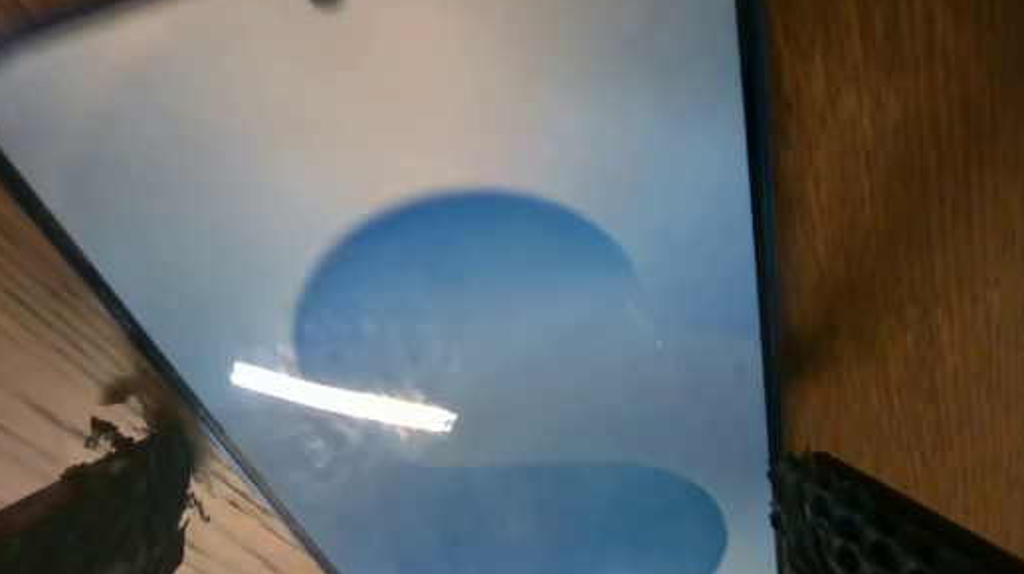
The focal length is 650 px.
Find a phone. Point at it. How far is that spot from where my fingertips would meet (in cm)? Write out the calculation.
Where the fingertips would meet: pixel (490, 481), depth ~ 9.5 cm
Phone: pixel (379, 153), depth ~ 7.4 cm
Forward = object depth - fingertip depth = 7.4 - 9.5 = -2.1 cm
Right of the fingertips ~ -1.2 cm
Down from the fingertips ~ -4.5 cm
Straight-line distance = sqrt(forward**2 + right**2 + down**2) = sqrt((-2.1)**2 + (-1.2)**2 + (-4.5)**2) = 5.1 cm
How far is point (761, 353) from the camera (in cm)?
9.6
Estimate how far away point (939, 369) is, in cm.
10.7
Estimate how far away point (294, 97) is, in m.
0.070
